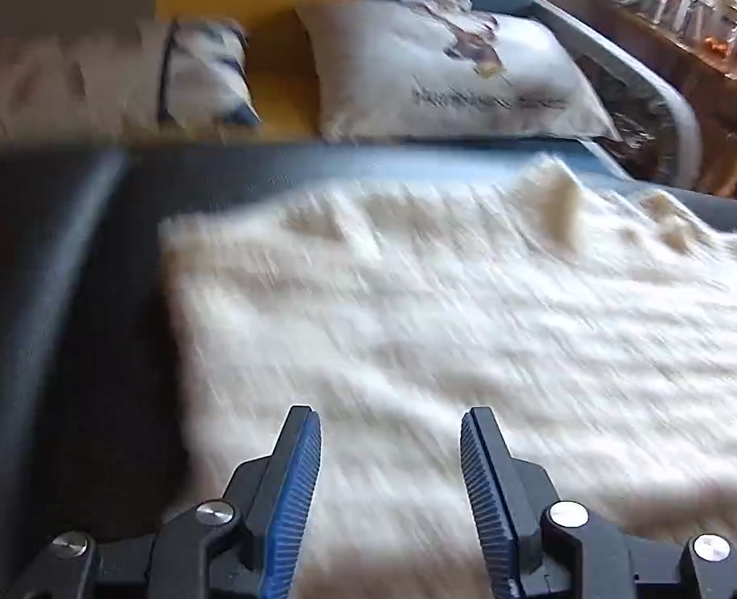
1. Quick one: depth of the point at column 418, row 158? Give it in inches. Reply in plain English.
Measured from the camera, the point at column 418, row 158 is 12.4 in away.
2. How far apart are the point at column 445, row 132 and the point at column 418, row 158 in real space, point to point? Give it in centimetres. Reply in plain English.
The straight-line distance between the point at column 445, row 132 and the point at column 418, row 158 is 42.8 cm.
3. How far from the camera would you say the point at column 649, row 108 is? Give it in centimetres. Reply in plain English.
From the viewpoint of this photo, the point at column 649, row 108 is 65.5 cm away.
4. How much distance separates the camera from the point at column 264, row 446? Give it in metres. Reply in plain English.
In camera coordinates, the point at column 264, row 446 has a depth of 0.134 m.
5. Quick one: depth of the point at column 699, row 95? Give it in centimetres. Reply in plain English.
From where the picture was taken, the point at column 699, row 95 is about 92.4 cm away.
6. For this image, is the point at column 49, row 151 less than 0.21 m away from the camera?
no
